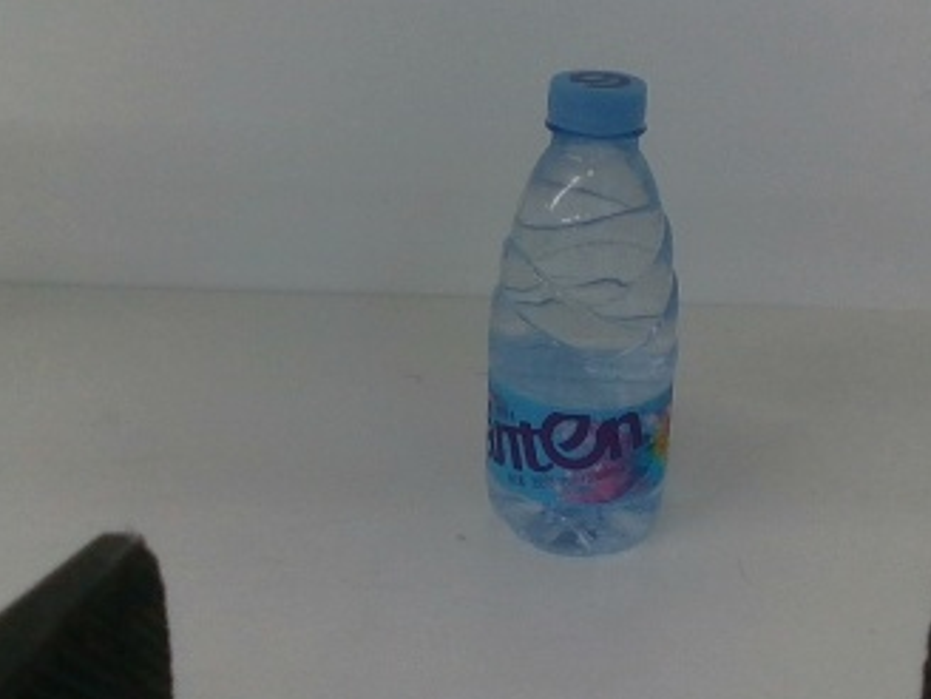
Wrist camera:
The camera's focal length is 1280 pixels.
The span of the bottle near (586, 294) from edge to edge is 63 mm.
The physical length of the bottle near (586, 294) comes to roughly 167 mm.
